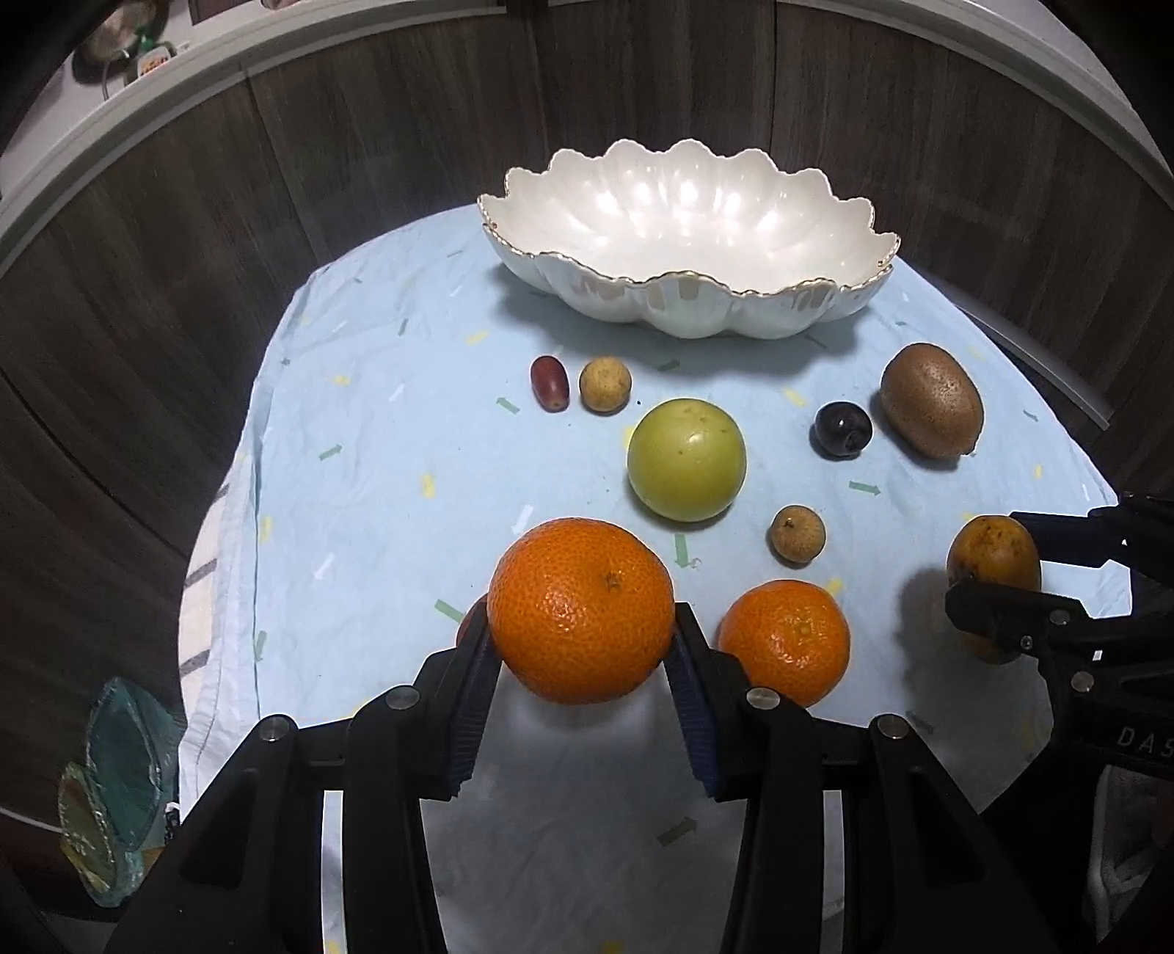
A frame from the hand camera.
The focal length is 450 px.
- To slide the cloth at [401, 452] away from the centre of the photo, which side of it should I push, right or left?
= right
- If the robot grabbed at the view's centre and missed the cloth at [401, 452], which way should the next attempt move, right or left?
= left
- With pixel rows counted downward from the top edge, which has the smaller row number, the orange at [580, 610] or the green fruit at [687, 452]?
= the green fruit
